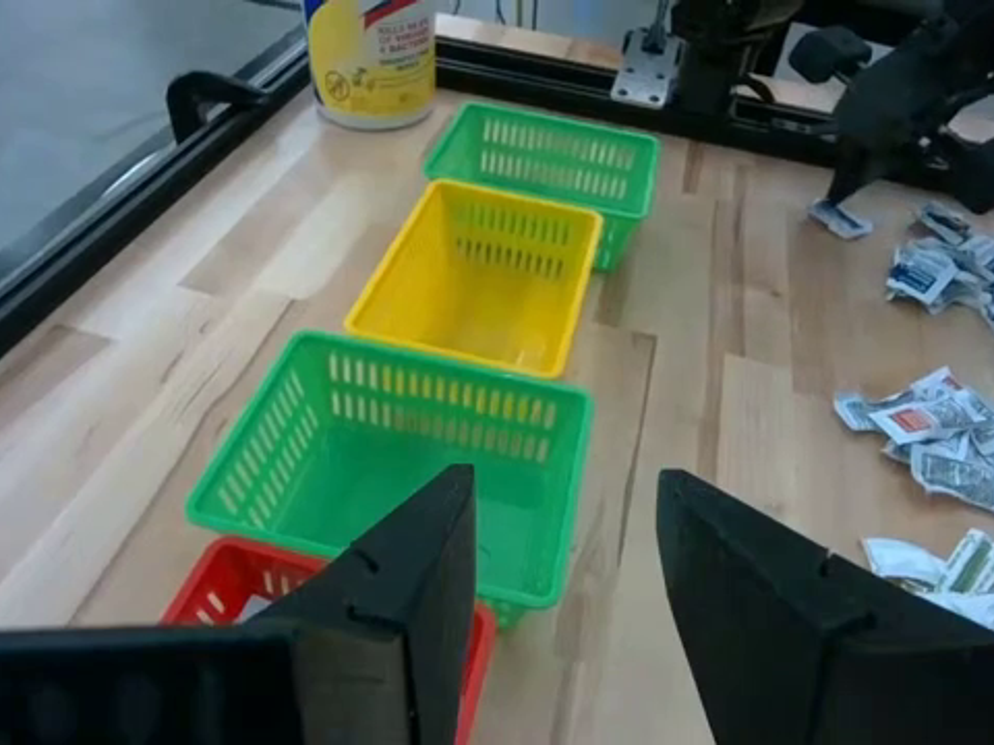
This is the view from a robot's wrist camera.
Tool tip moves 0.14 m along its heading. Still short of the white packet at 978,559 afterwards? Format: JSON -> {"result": true}
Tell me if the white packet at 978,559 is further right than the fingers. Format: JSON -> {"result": true}
